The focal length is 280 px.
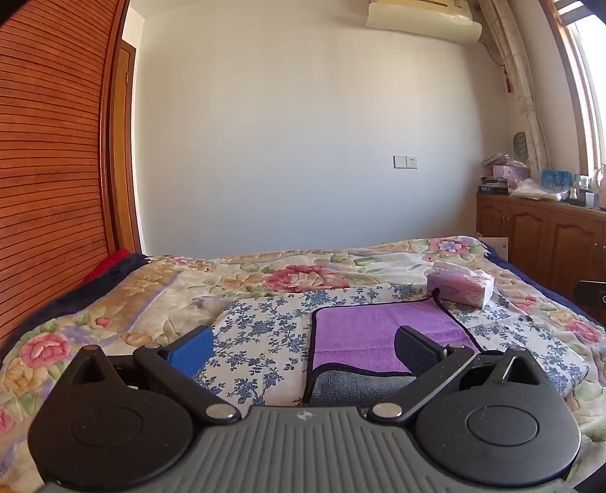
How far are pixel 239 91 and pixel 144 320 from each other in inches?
62.65

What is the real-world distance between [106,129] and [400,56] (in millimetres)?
1818

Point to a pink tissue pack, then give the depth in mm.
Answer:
(459,288), 559 mm

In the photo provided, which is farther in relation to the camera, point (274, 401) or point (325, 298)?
point (325, 298)

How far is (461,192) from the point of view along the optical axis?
173.2cm

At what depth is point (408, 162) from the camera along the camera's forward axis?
169.4 cm

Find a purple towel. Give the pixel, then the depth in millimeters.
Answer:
[364,334], 478 millimeters

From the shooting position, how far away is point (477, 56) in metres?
1.425

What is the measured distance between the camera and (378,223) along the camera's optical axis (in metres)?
1.803

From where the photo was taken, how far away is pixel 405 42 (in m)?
1.443

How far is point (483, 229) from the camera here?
1.703 meters

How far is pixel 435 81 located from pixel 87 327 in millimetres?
2244

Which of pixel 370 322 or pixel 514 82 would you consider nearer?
pixel 370 322

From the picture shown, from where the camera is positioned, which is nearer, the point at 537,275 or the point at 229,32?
the point at 537,275

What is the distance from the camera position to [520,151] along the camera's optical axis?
1521mm

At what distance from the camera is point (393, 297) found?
0.646 meters

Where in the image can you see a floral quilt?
[113,303]

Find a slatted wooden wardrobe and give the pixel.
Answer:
[49, 170]

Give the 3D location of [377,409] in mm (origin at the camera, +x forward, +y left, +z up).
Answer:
(62, -18, -37)

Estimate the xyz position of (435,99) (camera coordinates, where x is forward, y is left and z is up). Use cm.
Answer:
(156.6, -89.4, 112.6)

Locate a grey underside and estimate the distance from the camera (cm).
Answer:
(355, 386), 31.0 cm

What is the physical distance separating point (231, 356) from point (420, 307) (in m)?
0.393

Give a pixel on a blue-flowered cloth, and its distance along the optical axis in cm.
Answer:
(265, 330), 52.6 cm
